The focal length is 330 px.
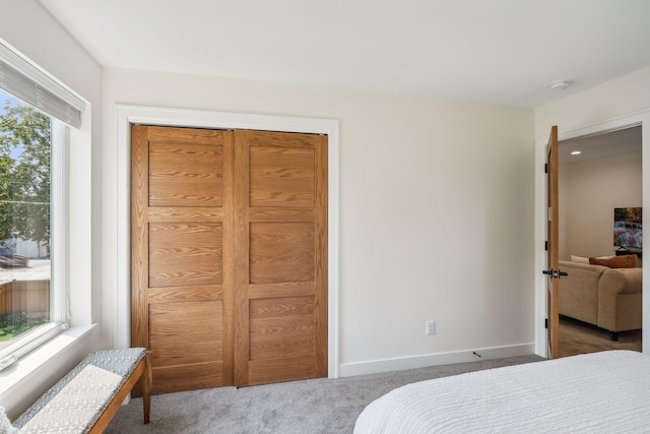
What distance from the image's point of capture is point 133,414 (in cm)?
217

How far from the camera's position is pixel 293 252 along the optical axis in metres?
2.65

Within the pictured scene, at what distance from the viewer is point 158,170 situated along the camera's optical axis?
7.93 ft

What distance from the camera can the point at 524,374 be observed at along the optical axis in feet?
4.65

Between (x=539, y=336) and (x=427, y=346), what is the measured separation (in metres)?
1.18

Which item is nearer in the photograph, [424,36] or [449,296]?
[424,36]

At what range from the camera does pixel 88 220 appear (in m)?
2.13

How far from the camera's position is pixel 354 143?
9.04 ft

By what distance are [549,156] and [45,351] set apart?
370 centimetres

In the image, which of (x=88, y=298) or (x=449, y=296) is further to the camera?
(x=449, y=296)

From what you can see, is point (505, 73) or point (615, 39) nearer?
point (615, 39)

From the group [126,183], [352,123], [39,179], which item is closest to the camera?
[39,179]

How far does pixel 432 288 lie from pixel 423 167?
42.5 inches

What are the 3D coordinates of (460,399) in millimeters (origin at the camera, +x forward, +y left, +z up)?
(1220, -503, -678)

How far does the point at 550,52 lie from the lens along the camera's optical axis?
2133mm

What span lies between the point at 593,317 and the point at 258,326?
3.90 metres

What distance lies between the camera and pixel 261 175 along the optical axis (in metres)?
2.59

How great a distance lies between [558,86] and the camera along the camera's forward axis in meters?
2.63

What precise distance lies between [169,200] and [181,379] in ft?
4.37

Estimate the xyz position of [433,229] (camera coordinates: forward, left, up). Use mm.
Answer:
(2938, -966, -109)

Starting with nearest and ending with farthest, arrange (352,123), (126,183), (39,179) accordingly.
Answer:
(39,179), (126,183), (352,123)

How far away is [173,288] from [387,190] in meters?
1.87

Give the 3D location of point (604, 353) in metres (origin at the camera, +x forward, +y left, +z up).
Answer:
(1.65, -1.40, -0.68)
